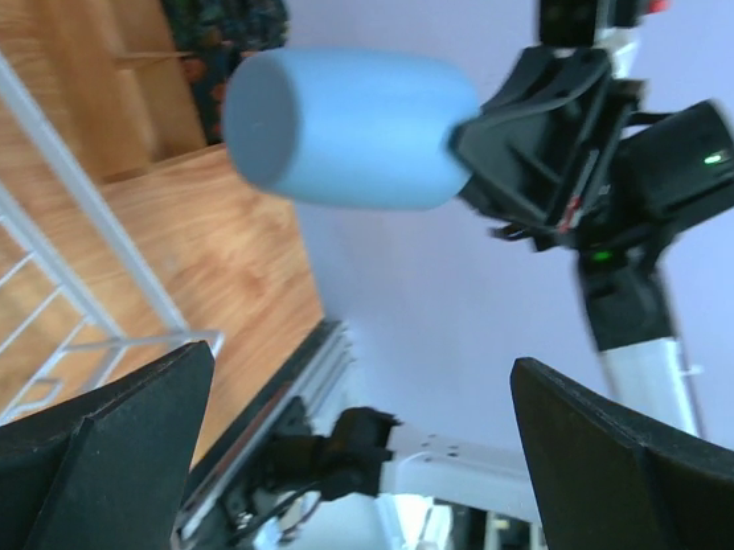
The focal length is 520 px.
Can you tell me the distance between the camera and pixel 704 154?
310mm

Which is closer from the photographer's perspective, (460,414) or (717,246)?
(717,246)

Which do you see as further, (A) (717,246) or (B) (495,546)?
(B) (495,546)

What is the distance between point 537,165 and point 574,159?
0.090ft

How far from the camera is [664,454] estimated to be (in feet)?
0.250

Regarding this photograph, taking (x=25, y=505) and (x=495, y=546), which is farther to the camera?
(x=495, y=546)

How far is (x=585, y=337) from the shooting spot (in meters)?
0.780

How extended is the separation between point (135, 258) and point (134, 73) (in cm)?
25.5

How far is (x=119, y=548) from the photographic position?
9.4cm

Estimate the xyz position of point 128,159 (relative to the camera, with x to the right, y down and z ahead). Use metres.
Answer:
(-0.185, -0.090, 0.400)

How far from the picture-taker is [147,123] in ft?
1.557

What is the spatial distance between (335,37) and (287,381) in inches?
18.67

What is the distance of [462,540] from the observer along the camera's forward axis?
4.106 m

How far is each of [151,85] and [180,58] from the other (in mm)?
36

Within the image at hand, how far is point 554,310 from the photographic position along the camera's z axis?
0.772m

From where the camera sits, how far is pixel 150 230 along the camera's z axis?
461 mm

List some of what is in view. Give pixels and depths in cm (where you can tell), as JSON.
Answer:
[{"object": "rack wire", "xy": [77, 177]}, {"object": "tumbler", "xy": [353, 128], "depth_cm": 19.9}]

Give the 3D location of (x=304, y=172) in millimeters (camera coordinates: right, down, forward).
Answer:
(-24, -39, 198)
